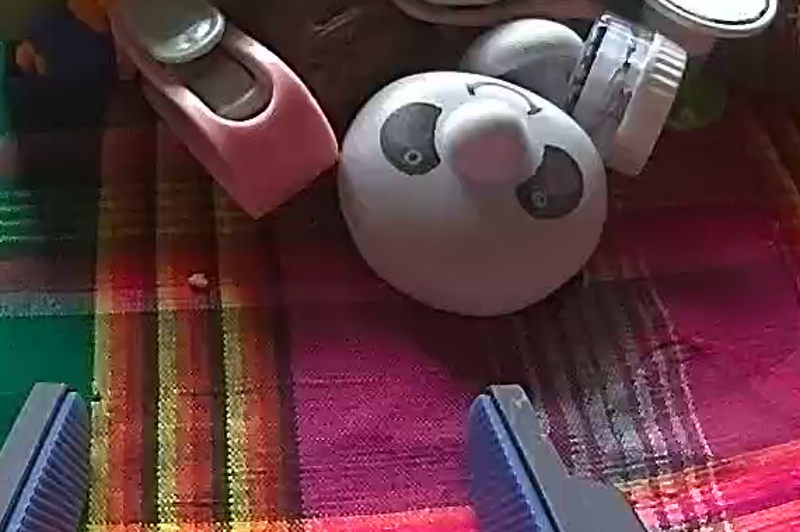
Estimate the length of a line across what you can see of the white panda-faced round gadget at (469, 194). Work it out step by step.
True size ≈ 4.5 cm
Edges: (342, 149), (598, 241)
Apparent size = √((598 − 342)² + (241 − 149)²) = 272 px
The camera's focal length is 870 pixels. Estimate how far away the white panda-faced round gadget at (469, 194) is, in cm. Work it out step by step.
Depth = focal length × true size / apparent size = 870 × 4.5 / 272 = 14.4 cm
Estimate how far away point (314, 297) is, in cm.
14.0
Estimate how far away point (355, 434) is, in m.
0.125
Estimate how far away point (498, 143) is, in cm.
13.1
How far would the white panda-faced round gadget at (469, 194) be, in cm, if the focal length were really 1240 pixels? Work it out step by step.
Depth = focal length × true size / apparent size = 1240 × 4.5 / 272 = 20.5 cm
